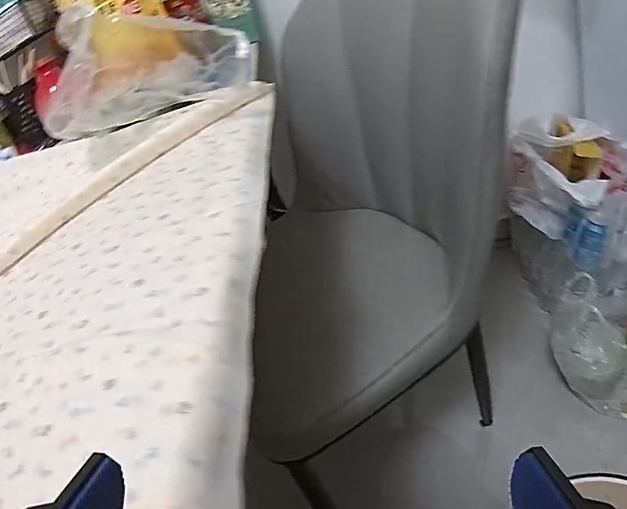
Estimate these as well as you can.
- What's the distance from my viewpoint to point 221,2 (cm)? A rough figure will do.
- 88 cm
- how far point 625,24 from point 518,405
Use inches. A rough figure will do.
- 33 in
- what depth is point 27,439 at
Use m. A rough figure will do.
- 0.23 m
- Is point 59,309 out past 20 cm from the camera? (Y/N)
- Y
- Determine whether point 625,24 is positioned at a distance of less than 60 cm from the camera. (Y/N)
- N
